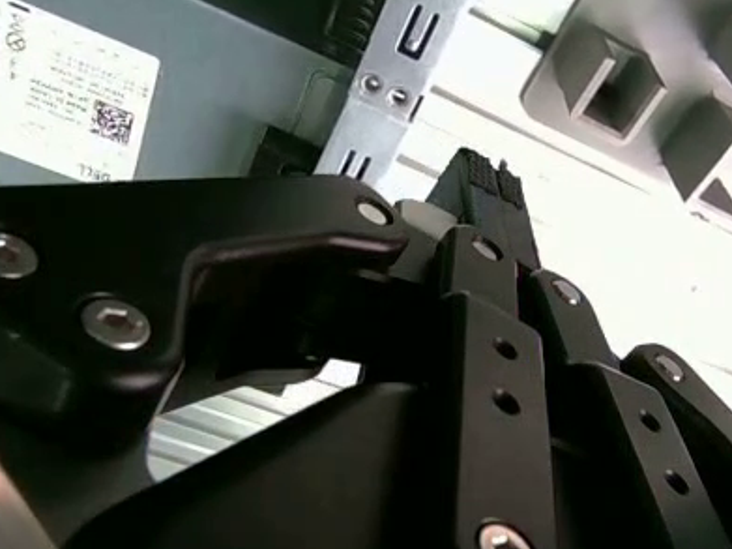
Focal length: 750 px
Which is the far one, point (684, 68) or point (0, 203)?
Point (684, 68)
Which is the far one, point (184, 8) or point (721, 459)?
Point (184, 8)
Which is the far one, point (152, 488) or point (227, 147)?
Point (227, 147)
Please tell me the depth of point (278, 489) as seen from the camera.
About 7.3 cm
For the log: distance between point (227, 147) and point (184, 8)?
About 3.5 cm
